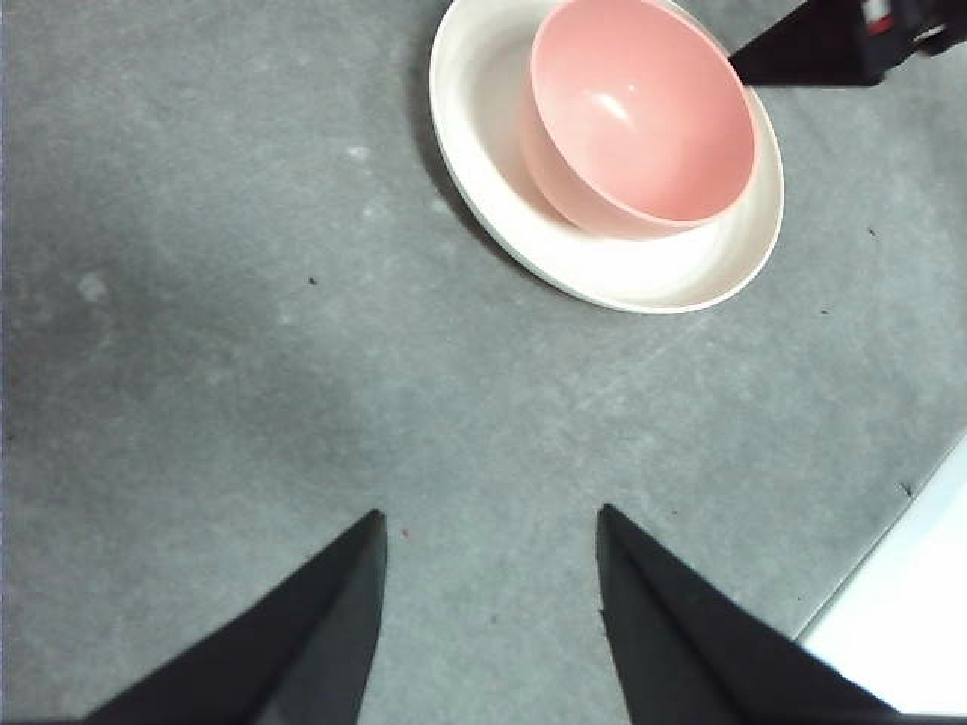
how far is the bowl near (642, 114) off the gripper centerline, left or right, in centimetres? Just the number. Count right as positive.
+7.9
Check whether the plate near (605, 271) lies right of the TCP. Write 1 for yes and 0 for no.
1
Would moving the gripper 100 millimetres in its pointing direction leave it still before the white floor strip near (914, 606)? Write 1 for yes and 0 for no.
1
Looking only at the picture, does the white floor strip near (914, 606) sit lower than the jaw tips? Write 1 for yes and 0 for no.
1
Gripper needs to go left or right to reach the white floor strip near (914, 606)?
right
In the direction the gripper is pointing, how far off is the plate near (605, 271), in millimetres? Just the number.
230
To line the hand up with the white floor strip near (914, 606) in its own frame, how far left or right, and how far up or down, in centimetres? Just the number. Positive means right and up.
(+21.5, -17.1)
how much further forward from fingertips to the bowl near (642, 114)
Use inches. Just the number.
11.5
